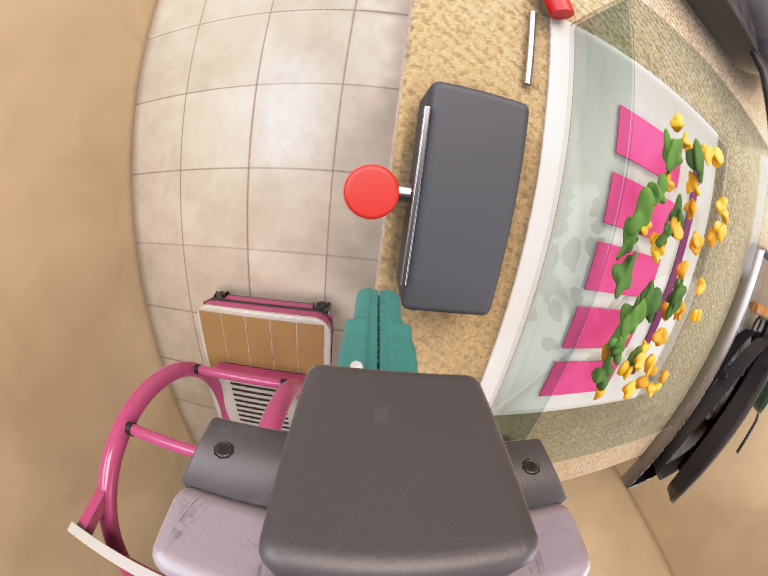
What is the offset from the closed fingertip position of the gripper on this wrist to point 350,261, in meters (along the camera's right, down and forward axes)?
(-0.115, -0.102, 0.870)

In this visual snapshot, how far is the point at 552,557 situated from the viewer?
31mm

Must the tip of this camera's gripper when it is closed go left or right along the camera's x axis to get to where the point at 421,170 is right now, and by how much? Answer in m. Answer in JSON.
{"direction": "right", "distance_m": 0.027}

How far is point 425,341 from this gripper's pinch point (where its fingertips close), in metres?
0.139

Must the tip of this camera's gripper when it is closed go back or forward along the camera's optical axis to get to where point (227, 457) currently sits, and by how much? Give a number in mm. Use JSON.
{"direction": "back", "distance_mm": 121}

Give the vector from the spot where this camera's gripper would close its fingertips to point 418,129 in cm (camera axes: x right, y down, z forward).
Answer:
(2.9, -12.5, 2.7)

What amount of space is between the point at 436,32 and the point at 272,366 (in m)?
1.040

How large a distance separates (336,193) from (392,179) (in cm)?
82.3

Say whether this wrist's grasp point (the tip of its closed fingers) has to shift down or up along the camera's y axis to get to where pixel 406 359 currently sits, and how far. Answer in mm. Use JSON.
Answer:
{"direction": "down", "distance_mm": 18}

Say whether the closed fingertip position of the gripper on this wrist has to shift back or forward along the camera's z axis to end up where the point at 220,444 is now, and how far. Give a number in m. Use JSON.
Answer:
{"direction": "back", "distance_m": 0.119}

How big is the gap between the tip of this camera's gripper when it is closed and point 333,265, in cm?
89.6

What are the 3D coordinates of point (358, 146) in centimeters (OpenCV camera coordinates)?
(-8.3, -46.0, 88.5)

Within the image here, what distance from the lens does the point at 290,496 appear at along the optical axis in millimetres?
26

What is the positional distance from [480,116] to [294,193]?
885 millimetres

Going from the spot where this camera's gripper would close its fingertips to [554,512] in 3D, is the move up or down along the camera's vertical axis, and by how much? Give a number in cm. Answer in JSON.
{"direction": "down", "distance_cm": 3.7}

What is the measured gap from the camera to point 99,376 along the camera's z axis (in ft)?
2.410

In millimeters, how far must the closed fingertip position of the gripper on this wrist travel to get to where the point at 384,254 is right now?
97

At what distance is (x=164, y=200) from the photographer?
2.974 ft

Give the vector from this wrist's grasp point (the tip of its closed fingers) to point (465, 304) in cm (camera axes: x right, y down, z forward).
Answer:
(6.3, 0.4, 4.1)

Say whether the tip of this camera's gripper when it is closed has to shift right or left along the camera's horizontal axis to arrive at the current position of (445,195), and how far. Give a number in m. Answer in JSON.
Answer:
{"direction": "right", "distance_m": 0.043}
